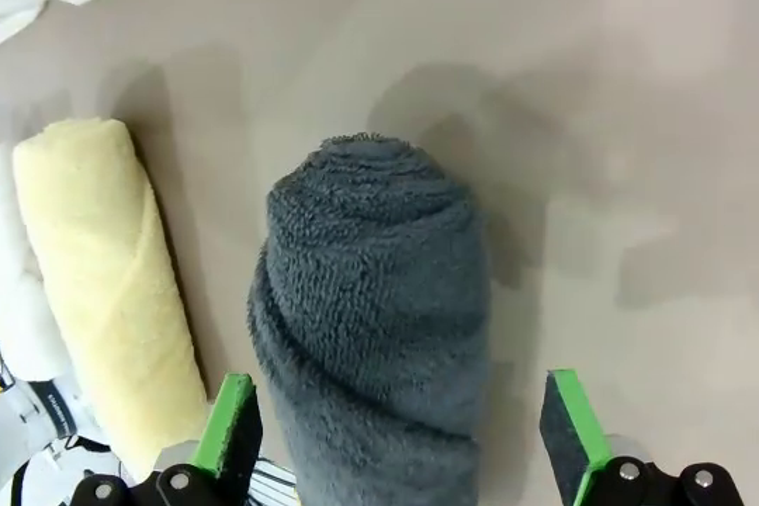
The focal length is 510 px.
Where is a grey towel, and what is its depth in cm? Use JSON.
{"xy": [374, 360], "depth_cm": 14.3}
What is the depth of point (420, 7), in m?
0.165
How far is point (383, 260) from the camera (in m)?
0.133
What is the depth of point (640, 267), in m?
0.165
